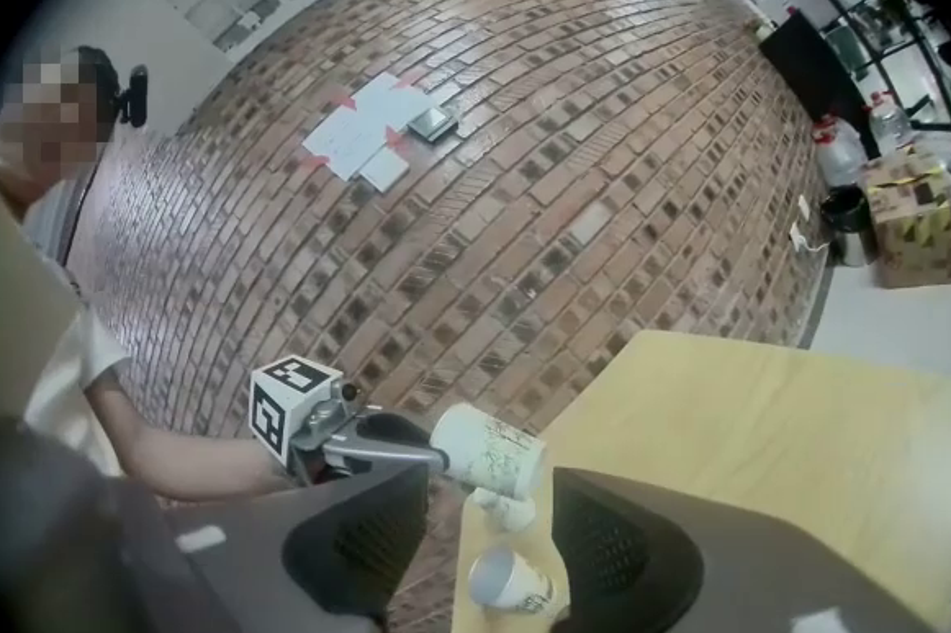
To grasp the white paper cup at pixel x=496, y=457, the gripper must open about 6cm.
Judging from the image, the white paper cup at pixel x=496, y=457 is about 9cm long.
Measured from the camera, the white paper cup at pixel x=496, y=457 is 19cm away.
